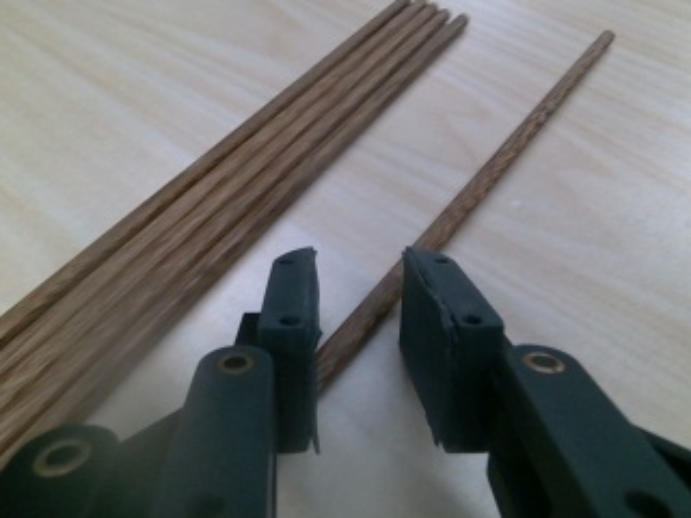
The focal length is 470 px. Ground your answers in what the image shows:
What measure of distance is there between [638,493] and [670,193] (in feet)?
0.384

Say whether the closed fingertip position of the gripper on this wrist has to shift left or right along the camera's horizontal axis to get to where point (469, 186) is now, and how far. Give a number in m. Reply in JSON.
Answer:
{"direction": "right", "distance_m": 0.033}

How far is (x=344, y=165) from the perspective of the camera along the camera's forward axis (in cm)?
13.9

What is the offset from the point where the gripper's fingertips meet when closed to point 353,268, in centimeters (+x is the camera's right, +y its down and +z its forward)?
(-0.1, -0.4, 0.9)

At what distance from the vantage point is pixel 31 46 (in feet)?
0.541

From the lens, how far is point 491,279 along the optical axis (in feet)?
0.399

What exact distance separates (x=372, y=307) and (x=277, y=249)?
3.0 cm

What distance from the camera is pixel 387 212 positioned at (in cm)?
13.1

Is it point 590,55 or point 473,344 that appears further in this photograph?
point 590,55

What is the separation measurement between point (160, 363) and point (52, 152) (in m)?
0.081

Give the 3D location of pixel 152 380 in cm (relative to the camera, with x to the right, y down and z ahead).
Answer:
(-4.5, 2.8, 10.6)

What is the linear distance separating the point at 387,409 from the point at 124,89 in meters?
0.133

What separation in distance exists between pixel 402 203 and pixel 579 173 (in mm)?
53

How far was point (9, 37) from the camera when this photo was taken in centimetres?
16.7

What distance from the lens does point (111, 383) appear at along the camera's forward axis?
4.14 inches

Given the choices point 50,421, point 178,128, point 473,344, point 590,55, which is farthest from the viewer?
point 590,55

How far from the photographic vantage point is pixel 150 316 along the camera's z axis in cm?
11.1

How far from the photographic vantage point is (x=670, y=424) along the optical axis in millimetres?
105

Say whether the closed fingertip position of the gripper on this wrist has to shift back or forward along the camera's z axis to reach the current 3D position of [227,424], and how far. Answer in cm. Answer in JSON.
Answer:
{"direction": "back", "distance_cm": 5.8}

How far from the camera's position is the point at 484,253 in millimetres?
125

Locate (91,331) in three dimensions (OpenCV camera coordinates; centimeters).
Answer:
(-6.0, 1.7, 10.7)

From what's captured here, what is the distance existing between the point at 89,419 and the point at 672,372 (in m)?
0.133

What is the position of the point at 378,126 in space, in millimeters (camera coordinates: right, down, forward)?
(10, -41, 148)

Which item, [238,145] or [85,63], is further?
[85,63]

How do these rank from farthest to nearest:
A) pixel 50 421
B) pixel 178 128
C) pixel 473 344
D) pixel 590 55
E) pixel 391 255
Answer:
pixel 590 55
pixel 178 128
pixel 391 255
pixel 50 421
pixel 473 344

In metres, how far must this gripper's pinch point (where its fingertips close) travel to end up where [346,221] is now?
0.024
